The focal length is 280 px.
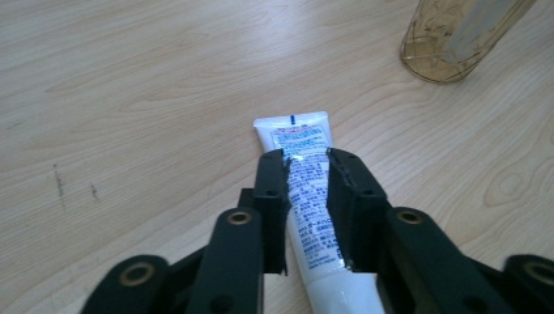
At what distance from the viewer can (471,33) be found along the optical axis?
0.742ft

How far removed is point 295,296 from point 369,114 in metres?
0.161

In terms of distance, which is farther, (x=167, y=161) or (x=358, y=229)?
(x=167, y=161)

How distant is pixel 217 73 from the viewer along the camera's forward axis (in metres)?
0.268

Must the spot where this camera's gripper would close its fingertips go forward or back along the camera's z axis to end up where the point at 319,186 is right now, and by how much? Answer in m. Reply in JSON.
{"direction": "forward", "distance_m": 0.069}

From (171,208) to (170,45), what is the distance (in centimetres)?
17.4

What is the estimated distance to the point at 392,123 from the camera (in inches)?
9.70

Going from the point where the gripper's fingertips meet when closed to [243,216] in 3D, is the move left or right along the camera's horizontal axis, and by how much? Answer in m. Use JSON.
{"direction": "left", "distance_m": 0.018}

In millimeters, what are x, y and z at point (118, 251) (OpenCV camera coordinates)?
(-106, 63, 187)

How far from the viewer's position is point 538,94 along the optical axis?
0.270m

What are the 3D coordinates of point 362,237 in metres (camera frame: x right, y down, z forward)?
(0.024, 0.022, 0.079)

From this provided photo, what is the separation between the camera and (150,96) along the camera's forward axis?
0.252m

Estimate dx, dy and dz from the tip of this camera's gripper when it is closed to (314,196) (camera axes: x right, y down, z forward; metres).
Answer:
(0.014, 0.017, 0.065)

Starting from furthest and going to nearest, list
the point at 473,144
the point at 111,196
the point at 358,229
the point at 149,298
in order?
the point at 473,144, the point at 111,196, the point at 358,229, the point at 149,298

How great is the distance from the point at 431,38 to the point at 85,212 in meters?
0.310

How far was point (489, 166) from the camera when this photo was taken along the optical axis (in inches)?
8.99

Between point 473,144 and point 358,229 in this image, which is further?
point 473,144

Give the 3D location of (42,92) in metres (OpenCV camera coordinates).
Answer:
(-0.209, -0.058, 0.251)

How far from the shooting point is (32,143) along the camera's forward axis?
22.6 centimetres

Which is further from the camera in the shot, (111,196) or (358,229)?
(111,196)

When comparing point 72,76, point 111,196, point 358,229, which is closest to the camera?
point 358,229

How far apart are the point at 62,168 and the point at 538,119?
1.332 feet

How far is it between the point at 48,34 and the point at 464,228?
16.39 inches

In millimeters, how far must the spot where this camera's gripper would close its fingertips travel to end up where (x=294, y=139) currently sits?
104

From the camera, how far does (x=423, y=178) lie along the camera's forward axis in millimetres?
221

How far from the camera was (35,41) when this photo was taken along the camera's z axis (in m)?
0.282

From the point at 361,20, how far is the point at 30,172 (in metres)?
0.341
